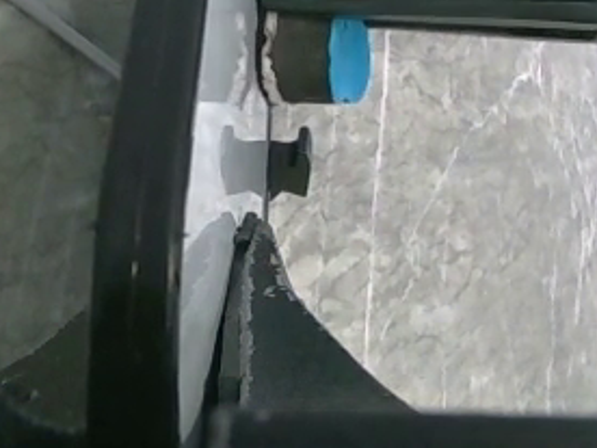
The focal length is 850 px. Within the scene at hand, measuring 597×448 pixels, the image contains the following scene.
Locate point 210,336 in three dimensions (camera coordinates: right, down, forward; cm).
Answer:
(-1.0, 1.2, 9.2)

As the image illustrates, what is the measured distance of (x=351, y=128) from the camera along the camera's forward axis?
1.386 ft

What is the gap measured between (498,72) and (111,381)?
557 millimetres

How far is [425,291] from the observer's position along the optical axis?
1.511 ft

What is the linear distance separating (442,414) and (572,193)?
667 millimetres

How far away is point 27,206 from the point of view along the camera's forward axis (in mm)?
263

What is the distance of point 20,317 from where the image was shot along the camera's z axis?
0.26 meters

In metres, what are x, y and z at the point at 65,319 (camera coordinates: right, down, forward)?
(-0.074, 0.030, 0.270)

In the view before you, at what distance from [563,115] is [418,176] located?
0.26 meters

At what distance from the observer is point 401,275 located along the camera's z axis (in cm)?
44.3

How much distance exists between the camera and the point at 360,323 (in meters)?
0.41

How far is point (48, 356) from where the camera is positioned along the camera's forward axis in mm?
87

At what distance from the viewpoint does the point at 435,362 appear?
461mm

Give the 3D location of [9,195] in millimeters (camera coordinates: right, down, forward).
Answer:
(-90, -9, 258)

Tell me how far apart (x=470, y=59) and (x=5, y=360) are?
387 mm

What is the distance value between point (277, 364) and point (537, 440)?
0.05 metres

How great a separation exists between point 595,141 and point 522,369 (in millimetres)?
276

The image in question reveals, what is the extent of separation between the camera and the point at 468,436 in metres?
0.03
